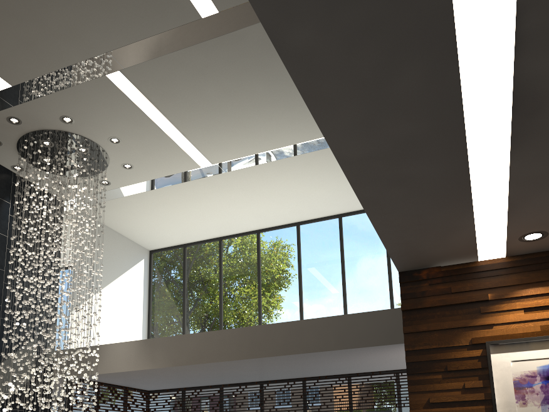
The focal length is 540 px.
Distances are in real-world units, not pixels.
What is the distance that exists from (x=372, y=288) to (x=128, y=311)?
4954 millimetres

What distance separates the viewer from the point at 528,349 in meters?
3.77

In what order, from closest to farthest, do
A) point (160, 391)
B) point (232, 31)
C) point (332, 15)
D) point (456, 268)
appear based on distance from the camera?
point (332, 15)
point (456, 268)
point (232, 31)
point (160, 391)

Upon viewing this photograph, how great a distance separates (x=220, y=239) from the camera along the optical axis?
11564mm

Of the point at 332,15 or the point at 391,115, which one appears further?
the point at 391,115

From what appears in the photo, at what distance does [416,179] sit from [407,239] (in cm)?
85

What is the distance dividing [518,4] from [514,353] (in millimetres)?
2634

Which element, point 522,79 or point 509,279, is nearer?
point 522,79

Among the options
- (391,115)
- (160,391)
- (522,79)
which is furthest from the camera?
(160,391)

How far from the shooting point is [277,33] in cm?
210

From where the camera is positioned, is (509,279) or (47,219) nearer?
(509,279)

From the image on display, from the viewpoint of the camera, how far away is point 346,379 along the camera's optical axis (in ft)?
30.6

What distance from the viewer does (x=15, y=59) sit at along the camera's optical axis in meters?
6.88

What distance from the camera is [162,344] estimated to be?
27.6 feet

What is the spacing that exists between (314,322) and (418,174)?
16.2 ft

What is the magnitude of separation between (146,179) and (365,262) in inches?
164

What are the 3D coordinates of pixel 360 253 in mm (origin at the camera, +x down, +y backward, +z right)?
(886, -10274, 1614)

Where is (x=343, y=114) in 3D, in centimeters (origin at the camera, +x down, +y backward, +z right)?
(-38, -252, 30)

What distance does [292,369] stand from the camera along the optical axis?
8730 mm

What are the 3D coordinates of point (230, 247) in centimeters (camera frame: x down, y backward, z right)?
(86, -1143, -92)

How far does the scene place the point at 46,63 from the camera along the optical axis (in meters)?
6.94

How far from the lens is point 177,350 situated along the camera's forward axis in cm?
826

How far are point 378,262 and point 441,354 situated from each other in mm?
6104
